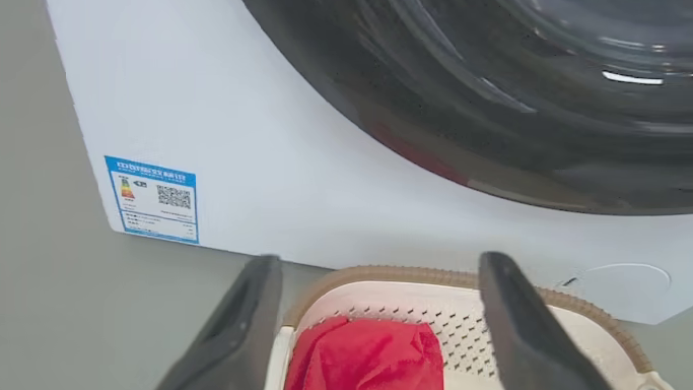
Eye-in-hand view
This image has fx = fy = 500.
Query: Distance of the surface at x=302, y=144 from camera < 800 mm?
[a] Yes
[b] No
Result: a
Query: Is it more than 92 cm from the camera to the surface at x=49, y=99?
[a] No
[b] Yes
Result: a
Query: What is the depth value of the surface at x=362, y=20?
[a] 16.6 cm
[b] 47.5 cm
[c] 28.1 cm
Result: c
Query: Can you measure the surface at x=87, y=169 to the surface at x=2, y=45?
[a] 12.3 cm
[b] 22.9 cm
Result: b
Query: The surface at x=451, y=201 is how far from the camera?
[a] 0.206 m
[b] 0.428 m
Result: b
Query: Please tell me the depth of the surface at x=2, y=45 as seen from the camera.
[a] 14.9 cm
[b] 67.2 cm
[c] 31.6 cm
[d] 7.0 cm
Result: b
